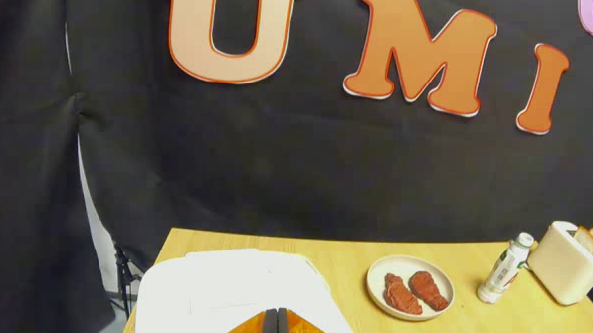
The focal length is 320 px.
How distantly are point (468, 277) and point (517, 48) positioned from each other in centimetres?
67.3

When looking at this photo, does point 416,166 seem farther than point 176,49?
Yes

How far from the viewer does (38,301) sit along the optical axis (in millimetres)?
591

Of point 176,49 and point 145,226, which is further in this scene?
point 145,226

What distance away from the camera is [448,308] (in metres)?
0.513

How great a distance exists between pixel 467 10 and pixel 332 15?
1.095ft

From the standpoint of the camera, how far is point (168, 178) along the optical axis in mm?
840

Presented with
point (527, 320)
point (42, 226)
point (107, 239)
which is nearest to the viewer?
point (527, 320)

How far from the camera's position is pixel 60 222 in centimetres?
71.0

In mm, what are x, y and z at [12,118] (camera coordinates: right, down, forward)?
(-614, -131, 480)

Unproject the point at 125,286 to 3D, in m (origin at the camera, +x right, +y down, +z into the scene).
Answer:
(-0.737, 0.591, 1.145)

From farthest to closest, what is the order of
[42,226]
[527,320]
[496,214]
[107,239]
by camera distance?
[107,239] → [496,214] → [42,226] → [527,320]

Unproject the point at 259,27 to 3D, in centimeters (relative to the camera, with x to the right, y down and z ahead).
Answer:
(-7.5, -34.1, 62.1)

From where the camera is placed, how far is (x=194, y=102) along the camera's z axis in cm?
70.8

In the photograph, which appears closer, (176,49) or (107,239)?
(176,49)

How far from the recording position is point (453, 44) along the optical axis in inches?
24.76

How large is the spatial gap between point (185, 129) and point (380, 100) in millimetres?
470

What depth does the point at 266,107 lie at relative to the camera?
709 millimetres

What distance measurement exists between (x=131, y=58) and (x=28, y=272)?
691 millimetres

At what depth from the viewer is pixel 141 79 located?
0.713 m

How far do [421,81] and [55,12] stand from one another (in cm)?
91.5

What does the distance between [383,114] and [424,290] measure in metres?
0.449

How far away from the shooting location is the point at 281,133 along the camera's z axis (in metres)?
0.732
